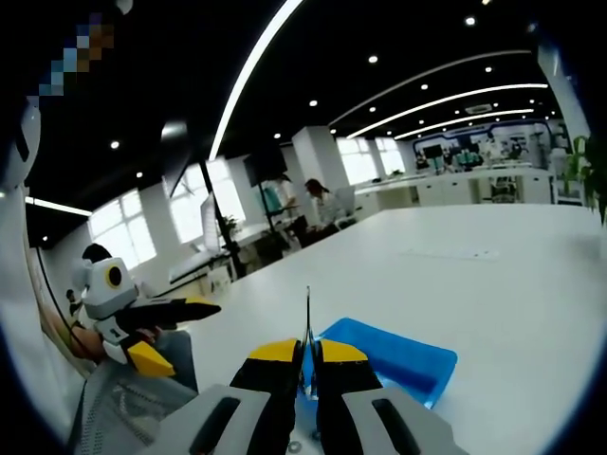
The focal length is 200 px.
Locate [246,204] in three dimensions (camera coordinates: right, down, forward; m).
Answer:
(-1.341, -0.895, 4.299)

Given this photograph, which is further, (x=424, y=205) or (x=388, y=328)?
(x=424, y=205)

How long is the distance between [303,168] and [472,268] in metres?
4.34

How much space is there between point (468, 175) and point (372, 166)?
3.71m

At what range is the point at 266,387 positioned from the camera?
0.06m

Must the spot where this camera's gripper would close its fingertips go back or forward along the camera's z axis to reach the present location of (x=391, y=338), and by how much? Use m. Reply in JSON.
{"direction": "forward", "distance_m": 0.068}

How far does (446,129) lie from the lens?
395.7 centimetres

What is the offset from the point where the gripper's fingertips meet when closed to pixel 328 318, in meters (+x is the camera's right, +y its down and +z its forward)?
(0.038, 0.078, 0.228)

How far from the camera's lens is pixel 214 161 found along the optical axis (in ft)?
12.79

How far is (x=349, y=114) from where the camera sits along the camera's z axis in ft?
12.44

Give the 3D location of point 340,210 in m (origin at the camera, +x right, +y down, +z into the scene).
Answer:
(0.389, -0.378, 2.235)

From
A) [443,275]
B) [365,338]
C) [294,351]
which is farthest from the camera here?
[443,275]

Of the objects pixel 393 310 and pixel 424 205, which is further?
pixel 424 205

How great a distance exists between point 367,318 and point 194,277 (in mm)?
4141

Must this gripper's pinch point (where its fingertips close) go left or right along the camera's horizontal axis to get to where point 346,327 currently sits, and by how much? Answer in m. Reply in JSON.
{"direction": "right", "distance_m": 0.051}

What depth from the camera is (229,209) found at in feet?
13.56

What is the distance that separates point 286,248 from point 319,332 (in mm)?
2194

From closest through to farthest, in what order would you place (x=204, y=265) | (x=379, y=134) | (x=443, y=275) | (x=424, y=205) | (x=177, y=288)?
(x=443, y=275) < (x=204, y=265) < (x=424, y=205) < (x=177, y=288) < (x=379, y=134)

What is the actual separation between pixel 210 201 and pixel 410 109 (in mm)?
4990

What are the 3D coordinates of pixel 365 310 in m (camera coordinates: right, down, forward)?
(0.109, 0.122, 0.341)

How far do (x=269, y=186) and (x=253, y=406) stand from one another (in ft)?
6.42

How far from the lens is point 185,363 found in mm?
594

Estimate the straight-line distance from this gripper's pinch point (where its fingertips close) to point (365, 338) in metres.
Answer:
0.14

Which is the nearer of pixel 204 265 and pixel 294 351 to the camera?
pixel 294 351

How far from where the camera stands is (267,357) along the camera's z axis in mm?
76

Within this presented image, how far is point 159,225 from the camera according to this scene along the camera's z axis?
130.87 inches

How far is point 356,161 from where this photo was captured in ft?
16.67
